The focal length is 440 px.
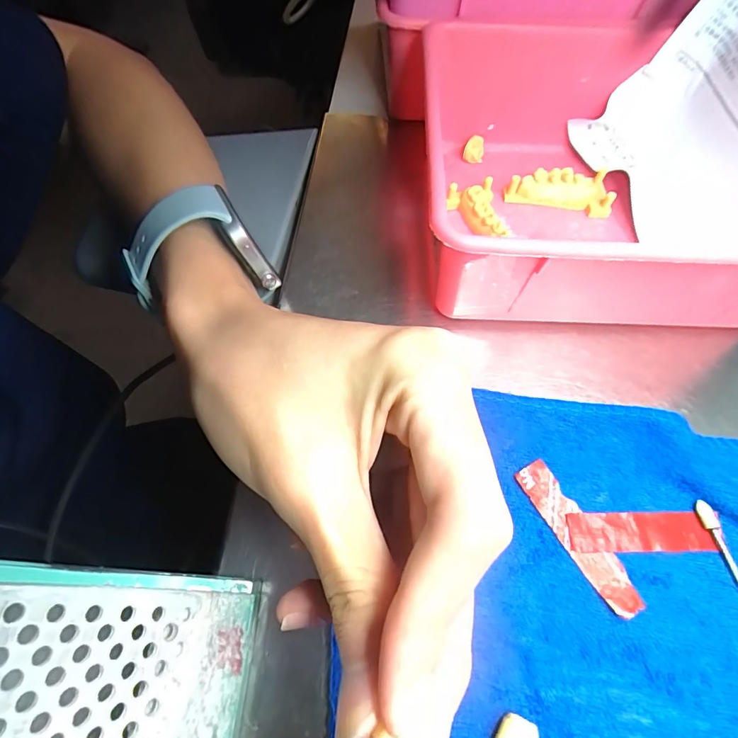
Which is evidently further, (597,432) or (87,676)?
(597,432)

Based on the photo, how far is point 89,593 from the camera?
12.8cm

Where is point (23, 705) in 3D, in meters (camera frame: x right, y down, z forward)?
(-0.088, 0.086, 0.112)

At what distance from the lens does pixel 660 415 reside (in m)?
0.177

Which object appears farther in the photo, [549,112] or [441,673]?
[549,112]

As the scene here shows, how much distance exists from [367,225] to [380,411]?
26.3 centimetres

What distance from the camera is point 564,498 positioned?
0.172 metres

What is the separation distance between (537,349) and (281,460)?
0.452ft

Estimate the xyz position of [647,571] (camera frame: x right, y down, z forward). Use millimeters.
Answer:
(102, 74, 161)

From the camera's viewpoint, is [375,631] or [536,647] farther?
[536,647]

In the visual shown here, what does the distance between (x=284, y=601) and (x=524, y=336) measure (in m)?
0.154

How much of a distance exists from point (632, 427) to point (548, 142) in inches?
7.00

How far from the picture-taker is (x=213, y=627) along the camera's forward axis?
149mm

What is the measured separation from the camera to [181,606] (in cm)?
14.8

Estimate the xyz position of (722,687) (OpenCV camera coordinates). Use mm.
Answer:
(117, 106, 145)

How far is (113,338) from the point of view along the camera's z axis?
0.437 m

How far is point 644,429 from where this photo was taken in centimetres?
17.8

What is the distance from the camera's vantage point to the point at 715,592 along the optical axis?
15.8 cm

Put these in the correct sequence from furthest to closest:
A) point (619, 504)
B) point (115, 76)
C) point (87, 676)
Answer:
1. point (115, 76)
2. point (619, 504)
3. point (87, 676)

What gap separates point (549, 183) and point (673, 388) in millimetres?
122

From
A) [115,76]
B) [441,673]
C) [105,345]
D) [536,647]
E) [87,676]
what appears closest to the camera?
[441,673]

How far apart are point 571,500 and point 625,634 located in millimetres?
46

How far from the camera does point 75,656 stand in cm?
12.2
